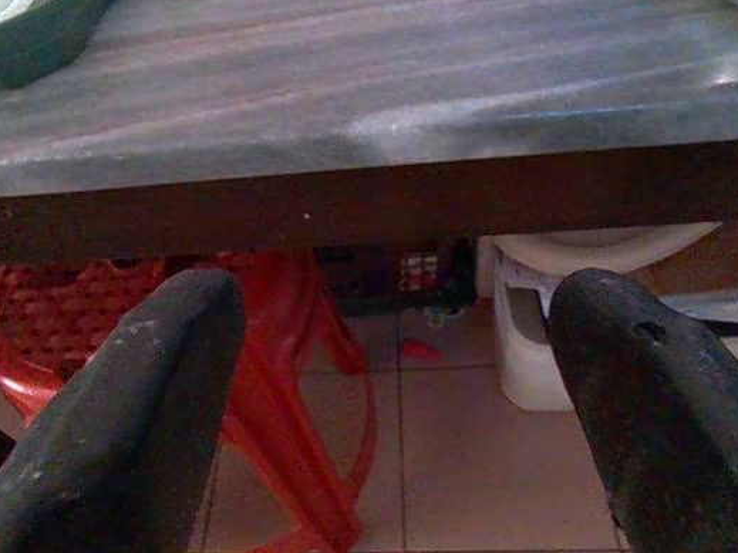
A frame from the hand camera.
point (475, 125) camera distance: 18.6 centimetres
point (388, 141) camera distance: 19.0 centimetres
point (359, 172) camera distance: 20.0 centimetres
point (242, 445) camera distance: 53.0 centimetres
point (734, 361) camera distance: 7.2 centimetres
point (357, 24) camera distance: 22.7 centimetres
